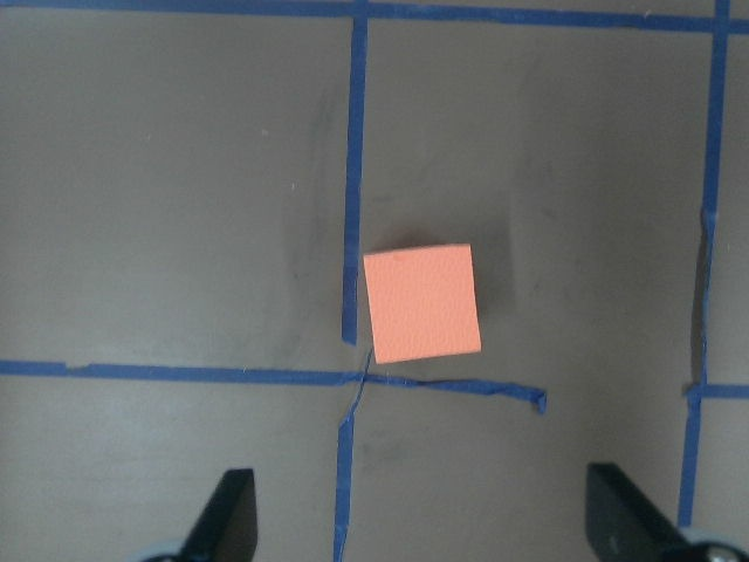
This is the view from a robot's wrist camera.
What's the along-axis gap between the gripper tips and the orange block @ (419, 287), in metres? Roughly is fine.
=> That'd be 0.14 metres.
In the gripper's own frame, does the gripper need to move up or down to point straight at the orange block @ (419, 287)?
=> In the gripper's own frame, the vertical direction toward the orange block @ (419, 287) is up.
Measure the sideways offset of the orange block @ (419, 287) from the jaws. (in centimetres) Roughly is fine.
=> 1 centimetre right to line up with the orange block @ (419, 287).
